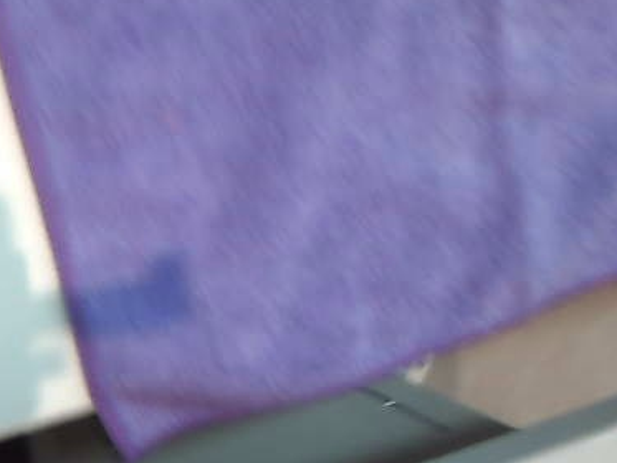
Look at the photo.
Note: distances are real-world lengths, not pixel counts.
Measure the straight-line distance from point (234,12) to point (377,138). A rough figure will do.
0.06 m.
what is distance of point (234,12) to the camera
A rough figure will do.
0.20 m.
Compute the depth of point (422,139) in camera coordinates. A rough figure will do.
0.24 m.
